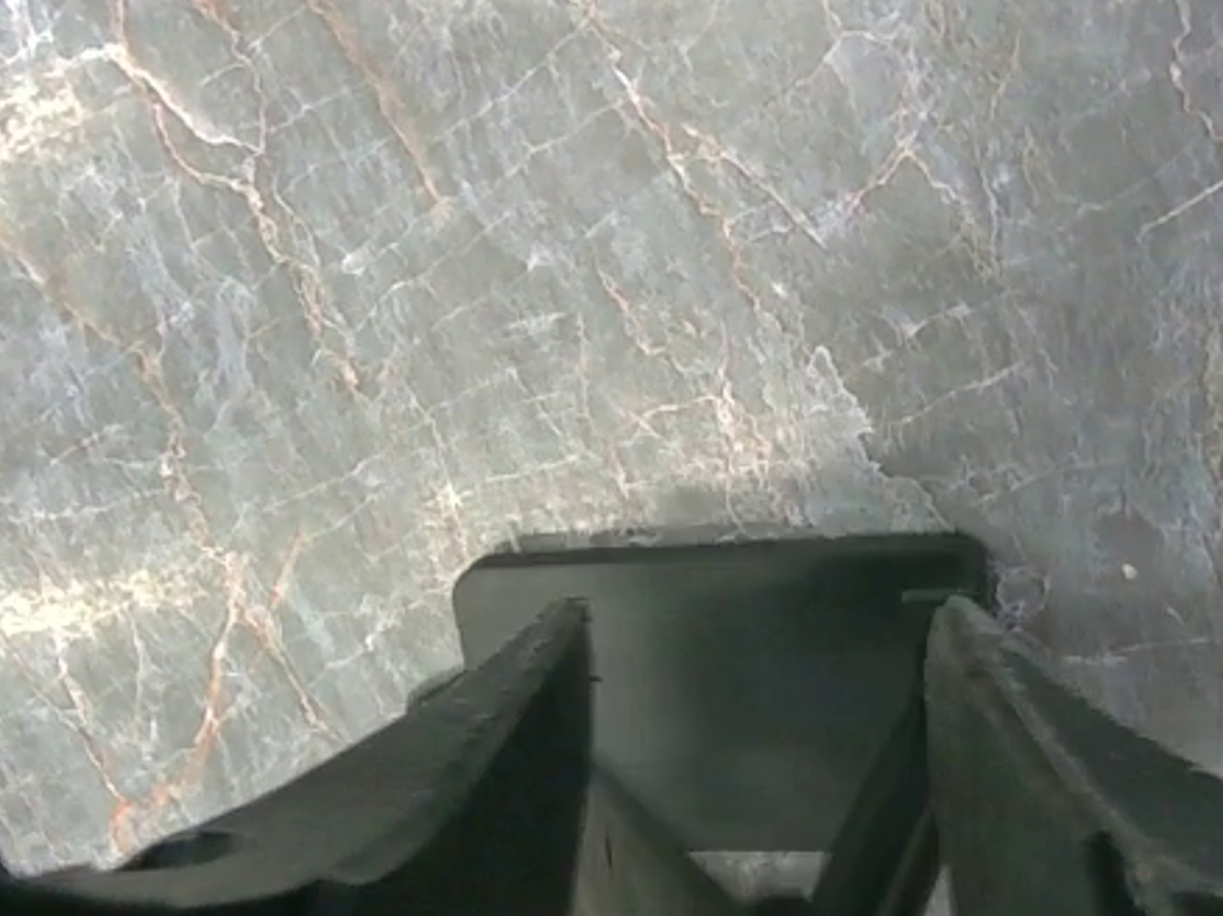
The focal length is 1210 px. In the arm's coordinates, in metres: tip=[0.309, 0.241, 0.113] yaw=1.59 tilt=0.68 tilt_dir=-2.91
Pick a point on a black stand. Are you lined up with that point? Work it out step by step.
Black stand: at (758, 640)
Where the gripper would land, going straight down: (850, 454)
Offset right in the picture ≈ -0.017 m
Offset up in the picture ≈ -0.037 m
Picture right, in the arm's axes = (cos(yaw), sin(yaw)) = (cos(1.59), sin(1.59)) = (-0.019, 1.000)
Picture up, in the arm's axes = (-sin(yaw), cos(yaw)) = (-1.000, -0.019)
Move = offset right × picture right + offset up × picture up = -0.017 × (-0.019, 1.000) + (-0.037) × (-1.000, -0.019) = (0.037, -0.016) m
New position = tip + move = (0.309, 0.241) + (0.037, -0.016) = (0.346, 0.225) m
Length of the move = √(0.037² + (-0.016)²) = 0.040 m
Lined up (within 0.02 m)? 0.040 ≥ 0.02, so no
